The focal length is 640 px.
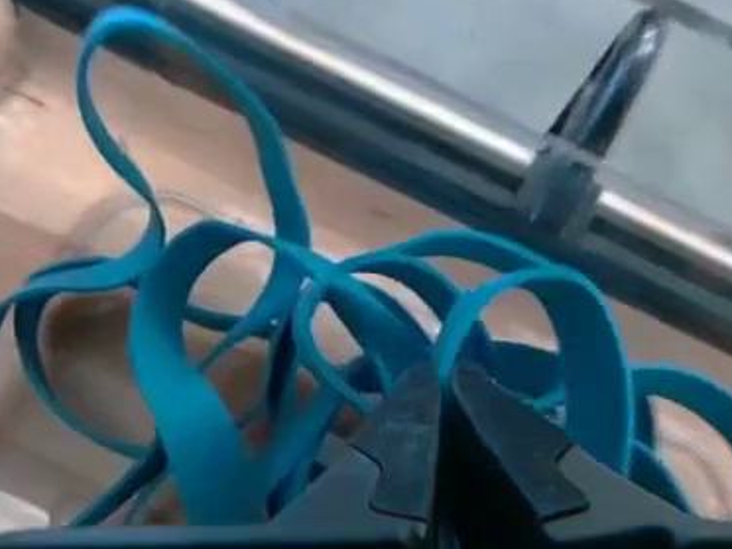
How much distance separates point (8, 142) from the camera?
8.11 inches

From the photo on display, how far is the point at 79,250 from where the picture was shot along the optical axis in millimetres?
197

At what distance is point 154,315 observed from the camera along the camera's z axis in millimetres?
149

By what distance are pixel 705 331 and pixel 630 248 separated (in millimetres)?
41

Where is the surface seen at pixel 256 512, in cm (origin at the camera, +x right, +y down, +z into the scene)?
(-2.2, 4.8, 13.0)

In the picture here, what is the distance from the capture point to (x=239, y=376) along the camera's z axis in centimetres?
18.6

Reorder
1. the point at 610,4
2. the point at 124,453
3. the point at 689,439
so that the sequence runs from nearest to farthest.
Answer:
the point at 124,453, the point at 689,439, the point at 610,4

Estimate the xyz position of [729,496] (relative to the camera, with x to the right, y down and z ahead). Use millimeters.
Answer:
(114, 70, 195)

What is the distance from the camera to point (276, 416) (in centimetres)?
16.3

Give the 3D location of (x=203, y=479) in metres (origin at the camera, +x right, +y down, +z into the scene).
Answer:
(-0.032, 0.041, 0.128)

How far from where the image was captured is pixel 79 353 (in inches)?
7.20

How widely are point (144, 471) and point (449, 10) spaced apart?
1.436m

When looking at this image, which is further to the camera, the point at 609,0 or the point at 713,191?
the point at 609,0

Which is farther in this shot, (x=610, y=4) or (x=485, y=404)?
(x=610, y=4)

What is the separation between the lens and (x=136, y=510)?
0.163 metres

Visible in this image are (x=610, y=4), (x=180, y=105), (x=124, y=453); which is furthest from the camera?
(x=610, y=4)

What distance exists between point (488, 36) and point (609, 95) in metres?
1.311

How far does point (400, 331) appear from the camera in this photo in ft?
0.433

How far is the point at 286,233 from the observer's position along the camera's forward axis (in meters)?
0.161

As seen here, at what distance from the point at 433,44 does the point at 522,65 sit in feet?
0.656

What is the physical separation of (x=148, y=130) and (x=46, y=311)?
69mm

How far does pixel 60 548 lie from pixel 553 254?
0.637ft

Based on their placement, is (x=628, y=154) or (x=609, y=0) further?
(x=609, y=0)
